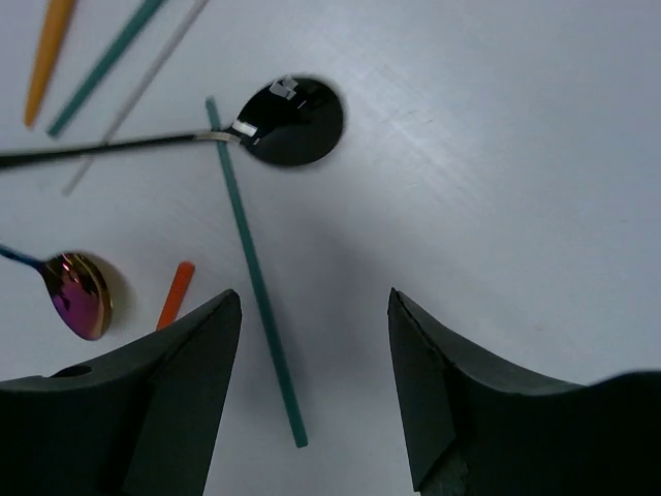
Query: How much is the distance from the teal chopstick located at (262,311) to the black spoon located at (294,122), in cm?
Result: 10.2 centimetres
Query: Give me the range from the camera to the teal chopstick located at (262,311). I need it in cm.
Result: 22.4 centimetres
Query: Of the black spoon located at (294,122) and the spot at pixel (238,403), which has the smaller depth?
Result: the black spoon located at (294,122)
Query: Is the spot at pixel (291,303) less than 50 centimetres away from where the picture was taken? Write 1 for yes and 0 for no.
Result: 1
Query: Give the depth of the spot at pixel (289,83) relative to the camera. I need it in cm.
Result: 18.8 centimetres
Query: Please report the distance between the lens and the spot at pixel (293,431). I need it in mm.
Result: 236 millimetres
